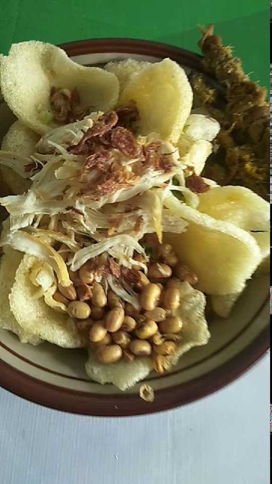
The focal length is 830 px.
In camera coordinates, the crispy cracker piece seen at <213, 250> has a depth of 41 centimetres.
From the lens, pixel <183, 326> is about 41 centimetres away.
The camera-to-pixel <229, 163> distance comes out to 44 centimetres.
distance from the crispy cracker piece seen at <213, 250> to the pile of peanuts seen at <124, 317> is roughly 6 centimetres
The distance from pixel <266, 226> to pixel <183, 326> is 6 centimetres.
